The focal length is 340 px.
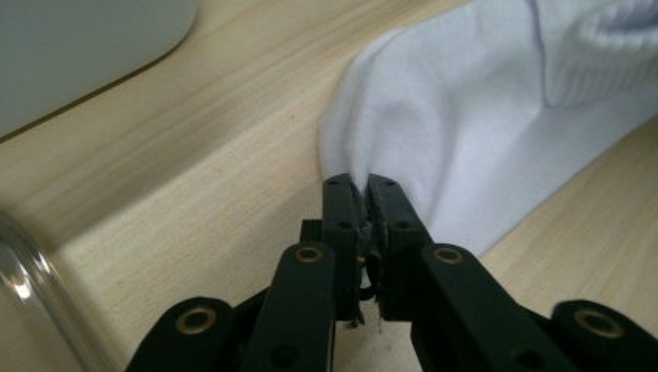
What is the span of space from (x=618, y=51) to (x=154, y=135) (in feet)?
0.614

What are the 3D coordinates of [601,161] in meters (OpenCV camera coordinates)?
(0.116, -0.010, 0.142)

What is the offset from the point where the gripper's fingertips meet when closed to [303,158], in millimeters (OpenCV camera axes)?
(-19, -17, 9)

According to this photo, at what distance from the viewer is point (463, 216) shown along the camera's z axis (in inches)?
4.84

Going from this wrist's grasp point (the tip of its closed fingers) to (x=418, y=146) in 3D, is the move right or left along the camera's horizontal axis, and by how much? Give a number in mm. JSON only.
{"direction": "right", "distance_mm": 19}

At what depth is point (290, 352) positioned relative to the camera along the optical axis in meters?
0.049

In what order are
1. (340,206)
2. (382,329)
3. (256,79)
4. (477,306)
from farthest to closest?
(256,79)
(382,329)
(340,206)
(477,306)

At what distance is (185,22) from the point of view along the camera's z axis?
125mm

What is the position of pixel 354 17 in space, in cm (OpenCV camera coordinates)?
(1.1, -7.4, 14.8)

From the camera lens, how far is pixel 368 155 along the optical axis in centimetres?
10.3

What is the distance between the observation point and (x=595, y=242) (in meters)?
0.128

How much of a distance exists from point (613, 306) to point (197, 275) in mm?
146

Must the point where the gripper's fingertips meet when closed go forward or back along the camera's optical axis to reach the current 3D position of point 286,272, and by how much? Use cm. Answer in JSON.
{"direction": "back", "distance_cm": 5.0}

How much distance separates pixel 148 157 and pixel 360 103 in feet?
0.242

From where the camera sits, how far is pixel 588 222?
0.430 feet

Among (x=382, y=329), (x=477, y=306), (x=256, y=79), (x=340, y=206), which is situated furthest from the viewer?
(x=256, y=79)

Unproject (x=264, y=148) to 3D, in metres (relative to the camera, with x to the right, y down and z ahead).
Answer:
(-0.023, -0.014, 0.122)

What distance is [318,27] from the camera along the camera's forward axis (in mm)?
143

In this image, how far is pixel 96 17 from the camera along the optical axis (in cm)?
9.6

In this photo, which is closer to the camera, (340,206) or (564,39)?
(340,206)

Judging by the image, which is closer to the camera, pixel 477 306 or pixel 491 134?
pixel 477 306

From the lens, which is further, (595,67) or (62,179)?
(595,67)

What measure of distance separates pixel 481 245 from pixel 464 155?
1.30 inches

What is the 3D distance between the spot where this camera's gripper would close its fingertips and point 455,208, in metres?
0.035

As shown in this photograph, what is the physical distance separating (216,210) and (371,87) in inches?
2.53

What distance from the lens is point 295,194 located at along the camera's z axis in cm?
11.7
